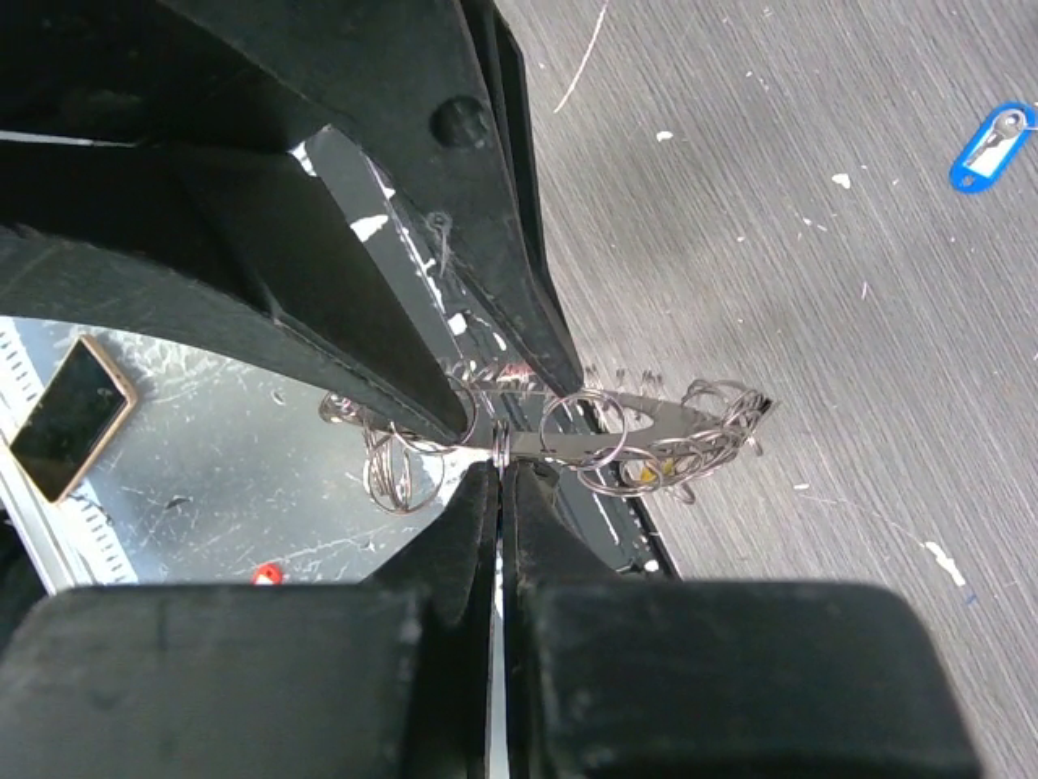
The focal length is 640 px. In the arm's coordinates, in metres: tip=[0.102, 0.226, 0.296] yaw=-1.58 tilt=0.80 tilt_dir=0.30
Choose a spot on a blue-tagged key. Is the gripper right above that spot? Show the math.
Blue-tagged key: pixel (1007, 129)
Going straight down, the gripper lands at: (640, 375)
Error right in the image ≈ 0.192 m
Error up in the image ≈ 0.137 m
Image right, in the arm's axes = (cos(yaw), sin(yaw)) = (cos(-1.58), sin(-1.58)) = (-0.009, -1.000)
Image up, in the arm's axes = (-sin(yaw), cos(yaw)) = (1.000, -0.009)
Move = error right * image right + error up * image up = 0.192 * (-0.009, -1.000) + 0.137 * (1.000, -0.009) = (0.135, -0.193) m
Goal = tip + move = (0.102, 0.226) + (0.135, -0.193) = (0.237, 0.033) m
Length of the move = sqrt(0.135^2 + (-0.193)^2) = 0.236 m
Lined up (within 0.02 m)? 0.236 >= 0.02, so no
